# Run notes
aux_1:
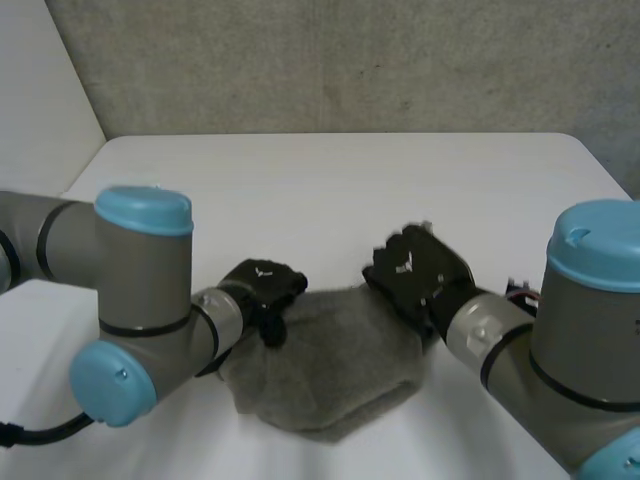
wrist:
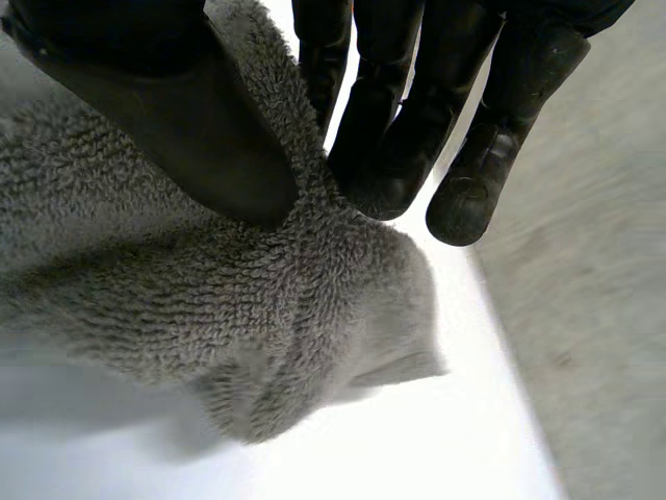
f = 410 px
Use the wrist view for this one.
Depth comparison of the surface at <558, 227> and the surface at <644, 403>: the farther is the surface at <558, 227>.
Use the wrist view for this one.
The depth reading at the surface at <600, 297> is 58.6 centimetres.
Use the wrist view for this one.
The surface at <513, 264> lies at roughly 66.6 centimetres from the camera.
